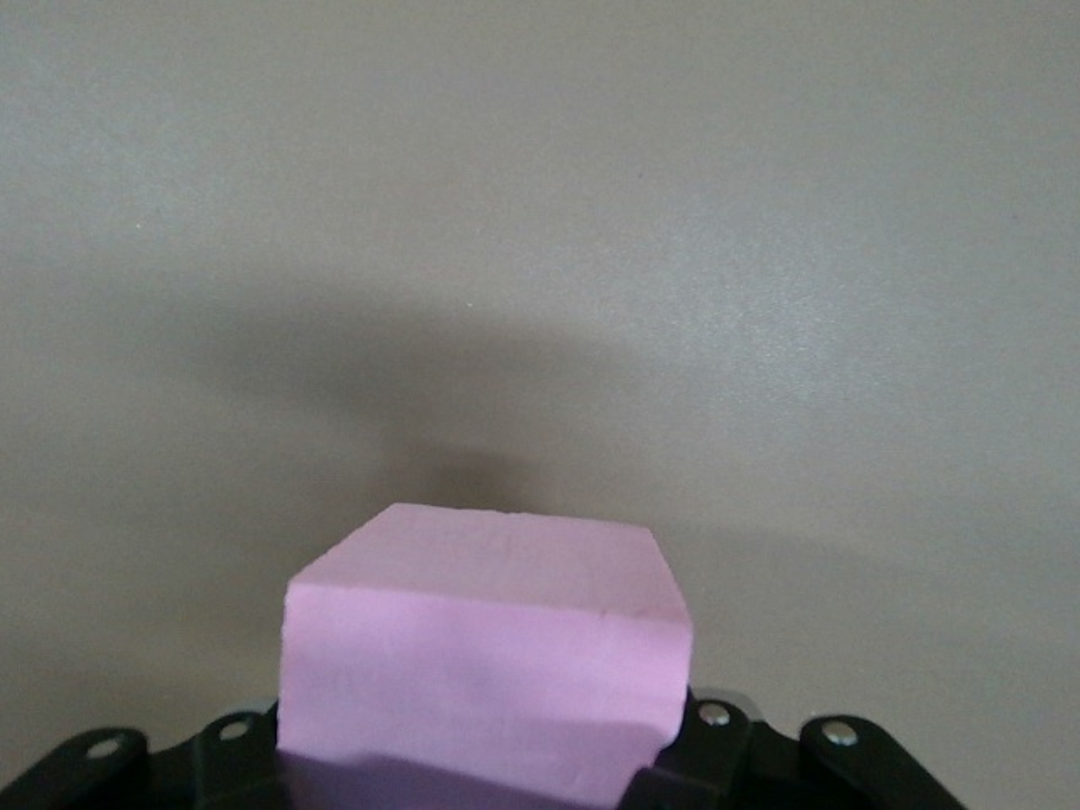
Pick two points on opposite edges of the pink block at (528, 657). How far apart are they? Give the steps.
Actual size: about 6.5 cm
Edge pixels: (282, 657), (689, 657)
Size in the image = 689 - 282 = 407 px
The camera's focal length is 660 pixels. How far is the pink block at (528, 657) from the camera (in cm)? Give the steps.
Distance = focal length * actual size / size in the image = 660 * 6.5 / 407 = 10.5 cm
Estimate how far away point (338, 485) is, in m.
0.250
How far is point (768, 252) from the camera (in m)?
0.232
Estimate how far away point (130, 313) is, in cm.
24.6
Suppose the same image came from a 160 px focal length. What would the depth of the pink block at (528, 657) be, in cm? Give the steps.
Distance = focal length * actual size / size in the image = 160 * 6.5 / 407 = 2.6 cm
